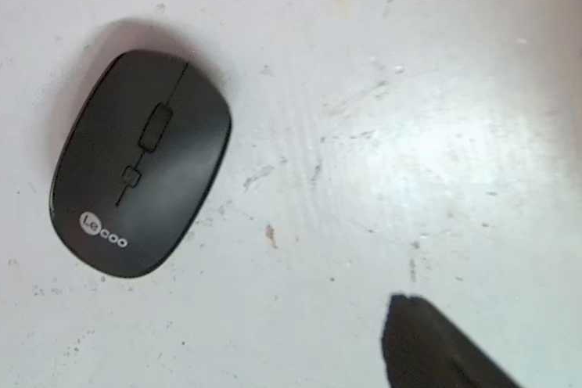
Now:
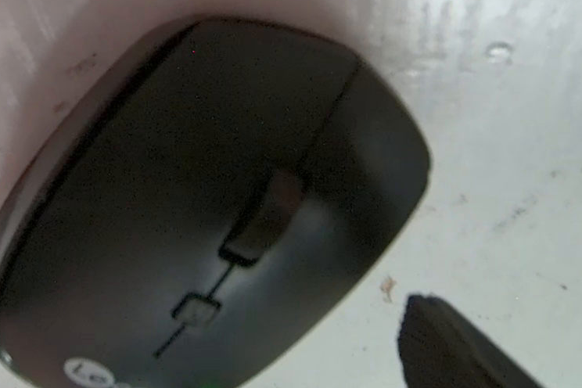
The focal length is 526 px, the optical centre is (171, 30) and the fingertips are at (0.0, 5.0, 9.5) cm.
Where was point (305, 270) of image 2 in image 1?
[177, 160]
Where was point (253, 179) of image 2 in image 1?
[150, 111]
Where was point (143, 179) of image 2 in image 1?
[109, 112]
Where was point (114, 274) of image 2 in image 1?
[98, 159]
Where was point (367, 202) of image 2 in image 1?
[200, 126]
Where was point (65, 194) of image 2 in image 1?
[81, 123]
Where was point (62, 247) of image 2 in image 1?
[79, 148]
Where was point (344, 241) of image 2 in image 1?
[194, 149]
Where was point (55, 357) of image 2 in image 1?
[76, 215]
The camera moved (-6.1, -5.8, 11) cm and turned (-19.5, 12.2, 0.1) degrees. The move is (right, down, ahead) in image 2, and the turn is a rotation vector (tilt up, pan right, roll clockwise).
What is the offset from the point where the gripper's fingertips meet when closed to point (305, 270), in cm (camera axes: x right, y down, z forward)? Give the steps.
In image 1: (177, 160)
Lens distortion: small
Without the rotation = (177, 160) rotated by (19.5, -12.2, -0.1) degrees = (64, -22)
Parallax in y = -22 - 270 = -292 px
Pixels from centre = -22 - 30 = -52 px
Depth = (focal length * move down - pixels from centre * move ahead) / parallax = (526 * (-5.8) - (-52) * 11) / (-292) = (-3050.8 - (-572)) / (-292) = -2478.8 / (-292) = 8.5 cm
Right of the camera ≈ 2.2 cm
Down from the camera ≈ 3.6 cm
Offset = (right, down, depth) - fingertips = (2.2, 3.6, 8.5) - (0.0, 5.0, 9.5) = (2.2, -1.4, -1.0) cm
Between the fingers? maybe
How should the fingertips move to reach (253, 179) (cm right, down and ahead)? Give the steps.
In image 1: (150, 111)
Lens distortion: small
Without the rotation = (150, 111) rotated by (19.5, -12.2, -0.1) degrees = (33, -71)
Parallax in y = -71 - 179 = -250 px
Pixels from centre = -71 - 30 = -101 px
Depth = (focal length * move down - pixels from centre * move ahead) / parallax = (526 * (-5.8) - (-101) * 11) / (-250) = (-3050.8 - (-1111)) / (-250) = -1939.8 / (-250) = 7.8 cm
Right of the camera = (x - centre x) * depth / focal length = (253 - 171) * 7.8 / 526 = 1.2 cm
Down from the camera = (y - centre y) * depth / focal length = (179 - 30) * 7.8 / 526 = 2.2 cm
Offset = (right, down, depth) - fingertips = (1.2, 2.2, 7.8) - (0.0, 5.0, 9.5) = (1.2, -2.8, -1.7) cm
Between the fingers? no
